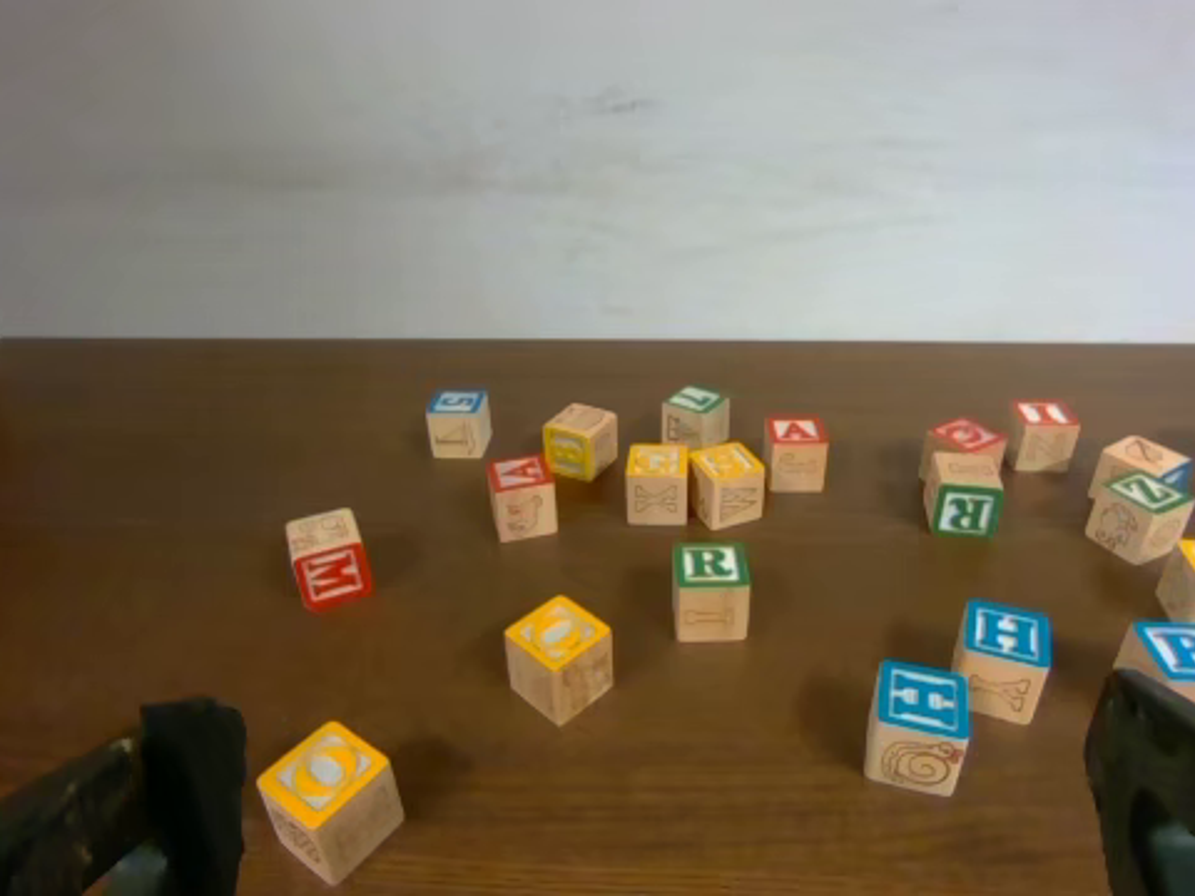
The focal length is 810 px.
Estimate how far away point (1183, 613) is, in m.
0.340
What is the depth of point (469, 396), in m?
0.482
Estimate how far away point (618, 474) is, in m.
0.461
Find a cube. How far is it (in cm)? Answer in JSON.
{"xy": [332, 805], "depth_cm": 24.3}
